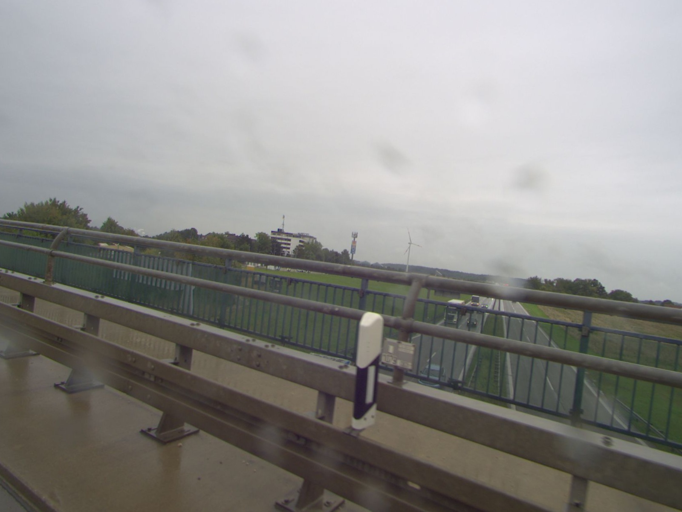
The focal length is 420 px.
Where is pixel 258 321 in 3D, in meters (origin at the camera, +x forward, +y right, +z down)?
(6.13, -1.20, 0.93)

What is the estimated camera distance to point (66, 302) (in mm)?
3959

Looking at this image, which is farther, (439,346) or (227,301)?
(227,301)

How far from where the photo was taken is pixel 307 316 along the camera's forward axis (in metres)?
5.66

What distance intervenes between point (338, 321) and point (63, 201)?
75028 mm

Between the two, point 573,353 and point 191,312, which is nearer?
point 573,353

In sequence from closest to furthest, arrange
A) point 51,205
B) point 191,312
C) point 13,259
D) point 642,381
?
point 642,381 → point 191,312 → point 13,259 → point 51,205

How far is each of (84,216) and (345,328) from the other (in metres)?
74.0

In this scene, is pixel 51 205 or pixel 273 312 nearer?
pixel 273 312

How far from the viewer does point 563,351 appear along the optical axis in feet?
13.2

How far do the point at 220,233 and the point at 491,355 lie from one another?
66.4 m

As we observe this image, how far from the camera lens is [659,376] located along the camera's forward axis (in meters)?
3.59

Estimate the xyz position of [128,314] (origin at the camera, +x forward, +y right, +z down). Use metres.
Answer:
(7.71, -3.85, 1.04)

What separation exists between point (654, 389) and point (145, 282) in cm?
759

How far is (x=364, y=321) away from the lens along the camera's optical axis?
17.1 ft

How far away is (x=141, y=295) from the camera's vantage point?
25.2ft

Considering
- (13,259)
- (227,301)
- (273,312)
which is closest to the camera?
(273,312)

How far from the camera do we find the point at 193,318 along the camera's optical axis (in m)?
6.88

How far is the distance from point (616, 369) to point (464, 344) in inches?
55.1

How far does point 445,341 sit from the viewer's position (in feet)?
15.1

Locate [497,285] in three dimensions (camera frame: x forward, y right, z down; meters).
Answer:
(2.15, 0.81, 0.15)

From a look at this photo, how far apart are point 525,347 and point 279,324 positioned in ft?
10.6

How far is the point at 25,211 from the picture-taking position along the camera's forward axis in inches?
2281
